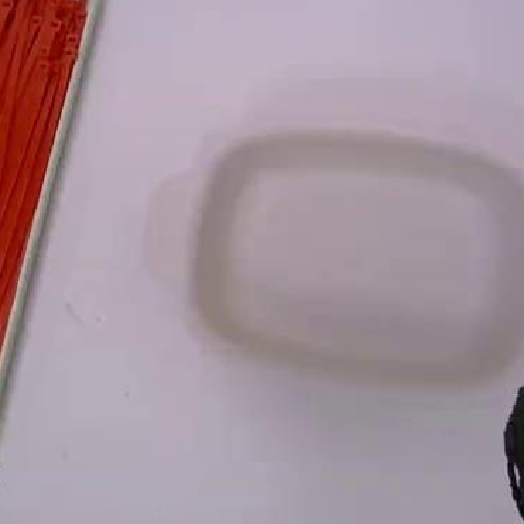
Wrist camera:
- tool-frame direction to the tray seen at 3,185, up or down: down
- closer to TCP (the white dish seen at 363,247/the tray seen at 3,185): the white dish
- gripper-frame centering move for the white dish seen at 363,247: right: 6.9 cm / down: 8.7 cm
